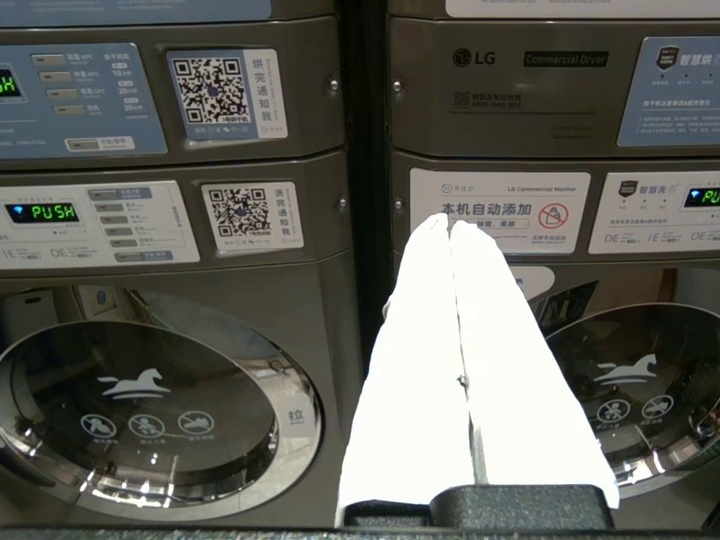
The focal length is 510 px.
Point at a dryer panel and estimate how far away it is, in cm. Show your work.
Location: (565, 59)
Opposite edges: (640, 156), (641, 22)
Size in pixels = sqrt((641 - 640)^2 + (156 - 22)^2) = 134 px
Actual size ≈ 13.2 cm
Distance from the camera = focal length * actual size / size in pixels = 510 * 13.2 / 134 = 50.2 cm
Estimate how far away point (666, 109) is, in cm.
49.3
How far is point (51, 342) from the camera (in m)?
0.677
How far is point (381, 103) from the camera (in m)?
0.538
